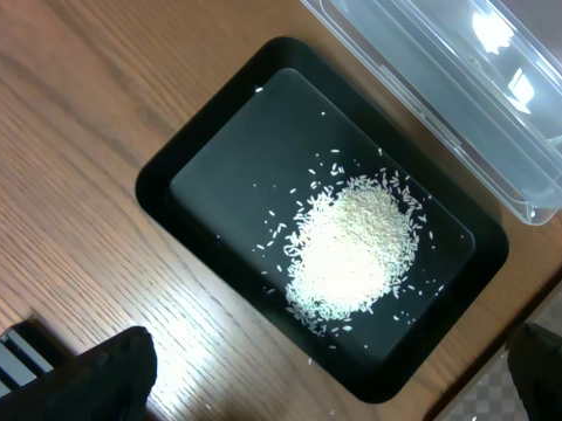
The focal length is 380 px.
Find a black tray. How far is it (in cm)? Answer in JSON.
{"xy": [286, 115], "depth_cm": 34.8}
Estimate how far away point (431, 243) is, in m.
0.357
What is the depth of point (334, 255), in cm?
34.6
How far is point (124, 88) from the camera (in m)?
0.336
